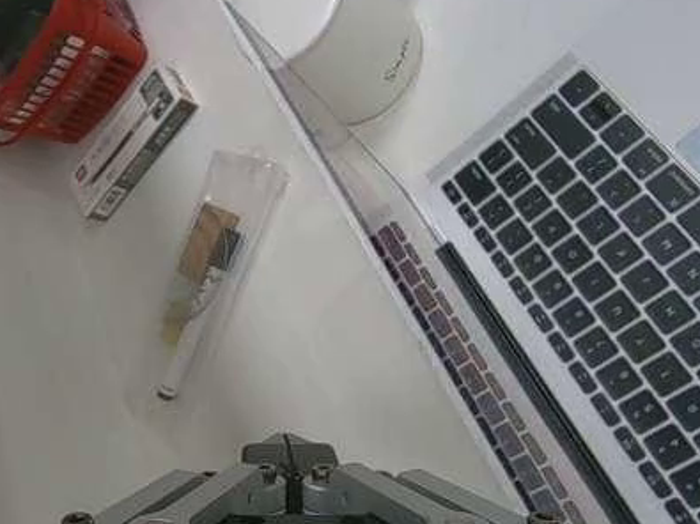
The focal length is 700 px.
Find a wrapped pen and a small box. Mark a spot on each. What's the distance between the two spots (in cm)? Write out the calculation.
Wrapped pen: pixel (210, 264), depth ≈ 53.9 cm
Small box: pixel (137, 142), depth ≈ 61.5 cm
Offset in the image plane ≈ 13.1 cm
Depth offset = 61.5 − 53.9 = 7.6 cm
Distance = √(offset in the image plane² + depth offset²) = √(13.1² + 7.6²) = 15.1 cm
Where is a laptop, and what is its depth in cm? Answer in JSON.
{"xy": [603, 393], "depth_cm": 34.8}
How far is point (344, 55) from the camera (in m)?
0.423
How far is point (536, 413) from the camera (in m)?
0.369
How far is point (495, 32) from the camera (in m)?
0.433
